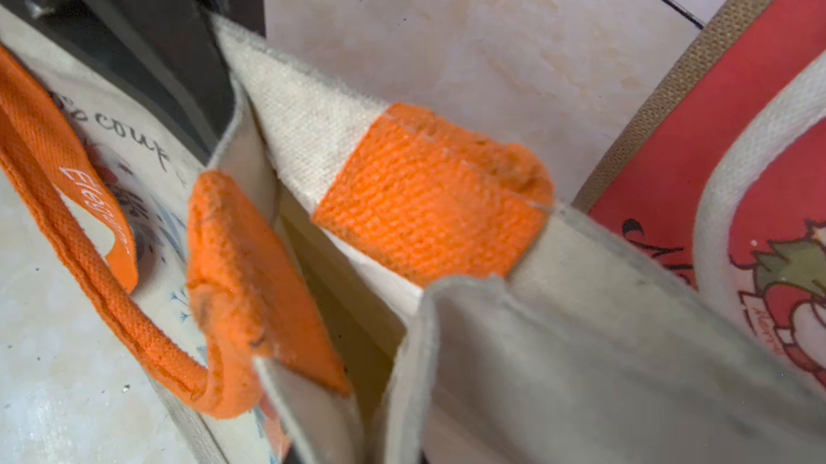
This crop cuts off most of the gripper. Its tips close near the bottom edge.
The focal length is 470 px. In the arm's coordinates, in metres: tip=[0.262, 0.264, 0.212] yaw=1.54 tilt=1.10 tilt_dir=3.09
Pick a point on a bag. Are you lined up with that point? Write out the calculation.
Bag: pixel (821, 168)
Going straight down, the gripper lands at: (356, 446)
Offset right in the image ~ 0.193 m
Offset up in the image ~ 0.103 m
Image right, in the arm's axes = (cos(yaw), sin(yaw)) = (cos(1.54), sin(1.54)) = (0.031, 1.000)
Image up, in the arm's axes = (-sin(yaw), cos(yaw)) = (-1.000, 0.031)
Move = offset right * image right + offset up * image up = 0.193 * (0.031, 1.000) + 0.103 * (-1.000, 0.031) = (-0.097, 0.196) m
New position = tip + move = (0.262, 0.264) + (-0.097, 0.196) = (0.165, 0.460) m
Length of the move = sqrt((-0.097)**2 + 0.196**2) = 0.219 m
Lined up (within 0.02 m)? 0.219 >= 0.02, so no
